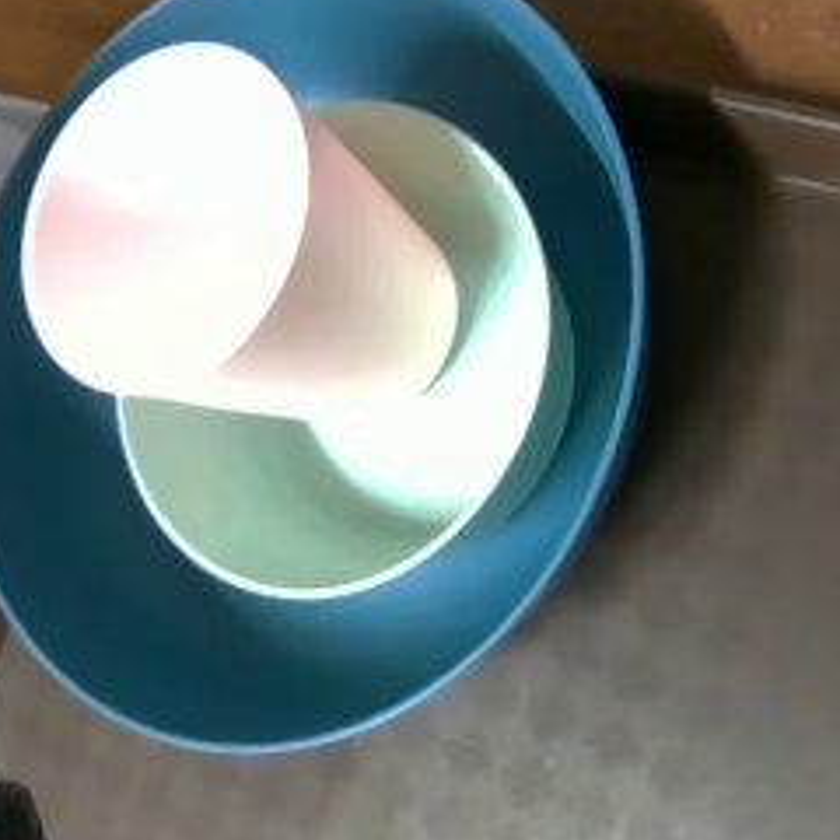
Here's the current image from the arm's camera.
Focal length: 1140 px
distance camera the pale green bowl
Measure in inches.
11.8 in.
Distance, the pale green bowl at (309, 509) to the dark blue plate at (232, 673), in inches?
1.8 in.
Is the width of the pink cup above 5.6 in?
No.
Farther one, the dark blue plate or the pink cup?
The dark blue plate.
